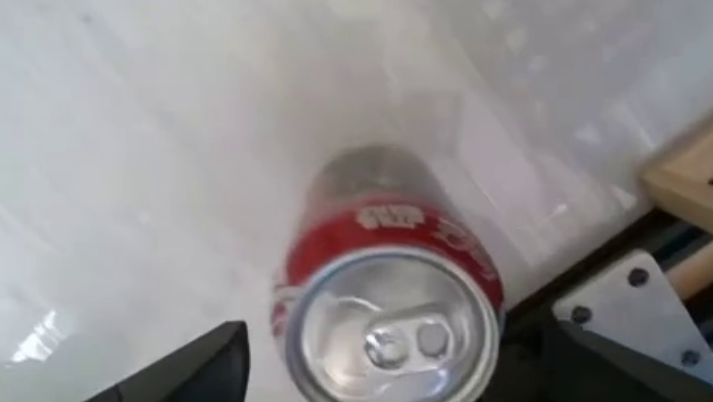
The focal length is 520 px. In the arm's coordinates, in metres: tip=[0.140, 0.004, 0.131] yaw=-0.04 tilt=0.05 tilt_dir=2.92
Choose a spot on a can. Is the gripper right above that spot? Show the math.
Can: at (388, 299)
Going straight down, the gripper lands at: (399, 292)
Error right in the picture ≈ -0.003 m
Error up in the picture ≈ -0.002 m
Picture right, in the arm's axes = (cos(yaw), sin(yaw)) = (cos(-0.04), sin(-0.04)) = (0.999, -0.040)
Picture up, in the arm's axes = (-sin(yaw), cos(yaw)) = (0.040, 0.999)
Move = error right × picture right + error up × picture up = -0.003 × (0.999, -0.040) + (-0.002) × (0.040, 0.999) = (-0.003, -0.002) m
Target = tip + move = (0.140, 0.004) + (-0.003, -0.002) = (0.137, 0.002) m
Distance to move = √((-0.003)² + (-0.002)²) = 0.004 m
Lined up (within 0.02 m)? 0.004 < 0.02, so yes
